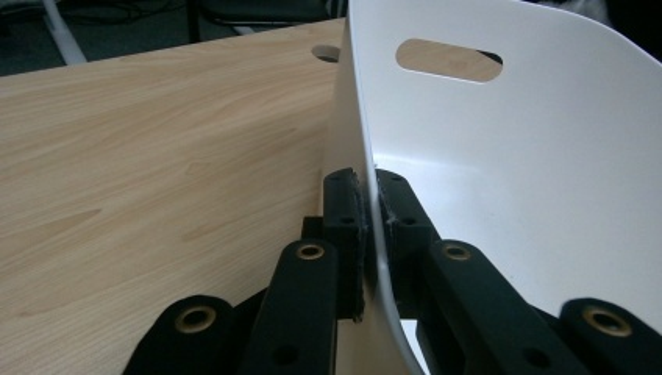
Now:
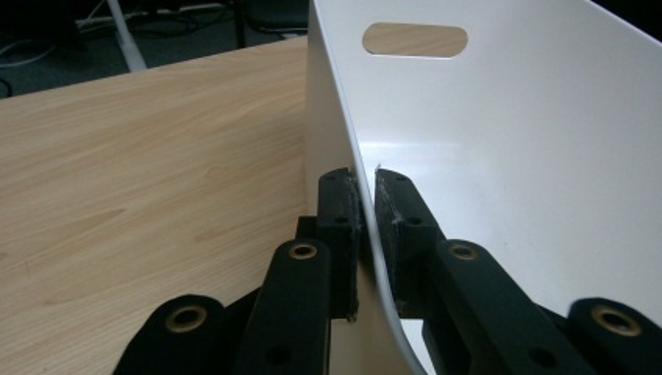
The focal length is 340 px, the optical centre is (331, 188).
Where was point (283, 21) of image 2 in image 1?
[237, 13]
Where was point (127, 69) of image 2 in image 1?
[60, 58]
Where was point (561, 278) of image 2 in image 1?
[530, 259]
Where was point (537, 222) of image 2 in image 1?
[507, 209]
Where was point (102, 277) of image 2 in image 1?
[84, 282]
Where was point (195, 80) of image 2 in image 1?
[163, 73]
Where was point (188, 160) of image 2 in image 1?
[165, 156]
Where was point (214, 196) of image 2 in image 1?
[198, 193]
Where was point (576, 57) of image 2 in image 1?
[540, 60]
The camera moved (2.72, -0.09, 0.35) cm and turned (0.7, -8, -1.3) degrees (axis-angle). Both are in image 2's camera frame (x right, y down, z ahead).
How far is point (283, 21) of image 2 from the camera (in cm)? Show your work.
Match in image 1: (237, 13)
Lens distortion: small
Corrected for the turn = (237, 13) rotated by (-0.7, 8, 1.3) degrees = (291, 21)
Shift in x = 291 - 283 = 8 px, too small to triangulate
Estimated depth: about 93.8 cm
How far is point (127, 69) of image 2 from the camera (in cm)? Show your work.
Match in image 1: (60, 58)
Lens distortion: small
Corrected for the turn = (60, 58) rotated by (-0.7, 8, 1.3) degrees = (134, 69)
Shift in x = 134 - 127 = 7 px, too small to triangulate
Estimated depth: about 146.1 cm
